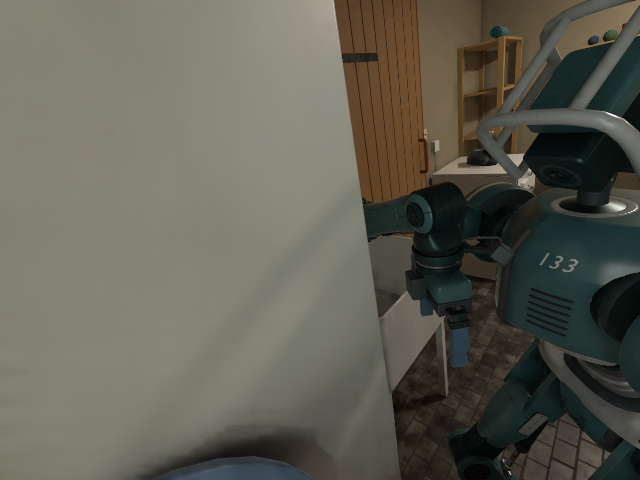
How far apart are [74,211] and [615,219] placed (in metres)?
0.593

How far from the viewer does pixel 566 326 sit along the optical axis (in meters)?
0.444

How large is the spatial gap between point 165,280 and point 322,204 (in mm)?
167

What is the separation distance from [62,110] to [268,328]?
21.6 centimetres

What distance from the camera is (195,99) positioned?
0.211m

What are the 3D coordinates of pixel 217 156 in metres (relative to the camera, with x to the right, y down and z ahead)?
(-0.077, -0.062, 0.228)

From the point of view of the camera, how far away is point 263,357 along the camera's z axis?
28.7cm

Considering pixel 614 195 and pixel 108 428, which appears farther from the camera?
pixel 614 195

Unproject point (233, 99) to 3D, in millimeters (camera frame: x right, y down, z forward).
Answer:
(-66, -107, 231)

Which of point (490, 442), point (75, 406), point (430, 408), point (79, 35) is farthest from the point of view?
point (430, 408)

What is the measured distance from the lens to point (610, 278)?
1.279 feet

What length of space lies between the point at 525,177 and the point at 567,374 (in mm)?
1910

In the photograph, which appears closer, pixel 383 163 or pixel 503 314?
pixel 503 314

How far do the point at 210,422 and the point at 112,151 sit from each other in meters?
0.219

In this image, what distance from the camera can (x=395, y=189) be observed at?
1.965 meters

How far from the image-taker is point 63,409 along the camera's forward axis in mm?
179

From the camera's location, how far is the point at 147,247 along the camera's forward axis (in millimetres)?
201

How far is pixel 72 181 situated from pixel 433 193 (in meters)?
0.355

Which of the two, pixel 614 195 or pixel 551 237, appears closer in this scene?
pixel 551 237

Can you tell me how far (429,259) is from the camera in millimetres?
410

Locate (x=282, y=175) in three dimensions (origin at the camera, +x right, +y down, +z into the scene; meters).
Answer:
(-0.034, -0.058, 0.275)

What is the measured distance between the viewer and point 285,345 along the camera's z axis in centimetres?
30.6

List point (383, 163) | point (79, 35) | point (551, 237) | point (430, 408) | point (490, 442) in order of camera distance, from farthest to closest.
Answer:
point (383, 163) > point (430, 408) > point (490, 442) > point (551, 237) > point (79, 35)
